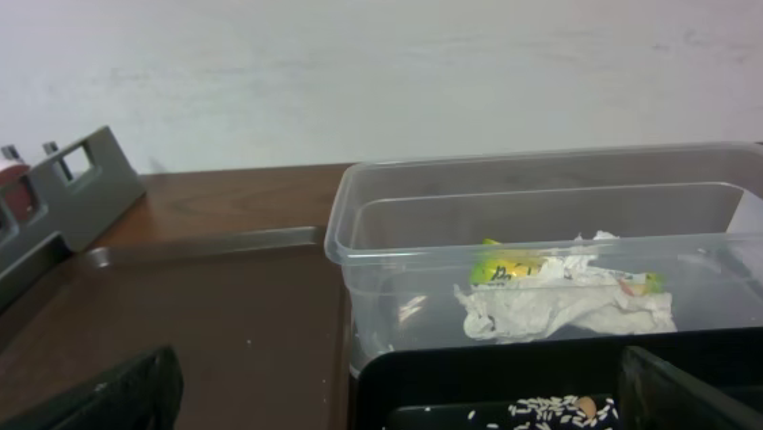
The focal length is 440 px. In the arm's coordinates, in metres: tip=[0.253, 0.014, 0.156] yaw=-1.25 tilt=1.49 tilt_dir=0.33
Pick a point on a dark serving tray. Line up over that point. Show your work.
Dark serving tray: pixel (231, 297)
Going straight down, the gripper lands: below the picture
Error right in the picture ~ -0.161 m
Error up in the picture ~ 0.235 m
Picture right, in the arm's axes = (cos(yaw), sin(yaw)) = (cos(-1.25), sin(-1.25)) = (0.315, -0.949)
Picture up, in the arm's axes = (-sin(yaw), cos(yaw)) = (0.949, 0.315)
Move = error right * picture right + error up * picture up = -0.161 * (0.315, -0.949) + 0.235 * (0.949, 0.315) = (0.172, 0.227) m
Target = tip + move = (0.253, 0.014) + (0.172, 0.227) = (0.425, 0.241) m
Length of the move = sqrt(0.172**2 + 0.227**2) = 0.285 m
Lined up to begin with (within 0.02 m)? 0.285 >= 0.02, so no
